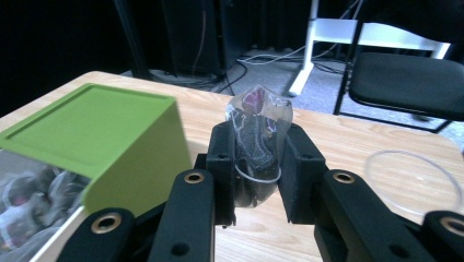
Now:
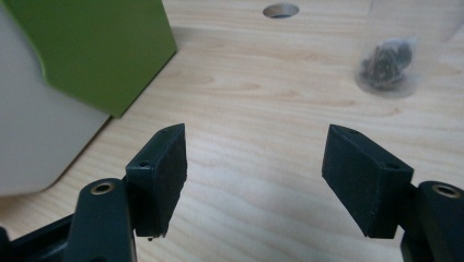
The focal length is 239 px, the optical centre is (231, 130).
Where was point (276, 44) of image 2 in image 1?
hidden
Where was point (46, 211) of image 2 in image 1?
out of view
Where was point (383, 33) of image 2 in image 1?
hidden
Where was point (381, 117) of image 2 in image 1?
out of view
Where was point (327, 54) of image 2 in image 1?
hidden
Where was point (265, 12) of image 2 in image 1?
hidden
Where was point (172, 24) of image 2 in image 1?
[187, 138]
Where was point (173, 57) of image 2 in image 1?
hidden
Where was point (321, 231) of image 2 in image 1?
out of view
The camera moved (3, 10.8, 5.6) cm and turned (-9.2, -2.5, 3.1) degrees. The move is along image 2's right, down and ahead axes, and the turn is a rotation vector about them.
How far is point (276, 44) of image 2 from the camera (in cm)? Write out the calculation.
Same point in image 1: hidden, so can't triangulate
Depth ≈ 27.5 cm
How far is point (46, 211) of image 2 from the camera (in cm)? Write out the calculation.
Same point in image 1: out of view, so can't triangulate
Depth ≈ 17.2 cm
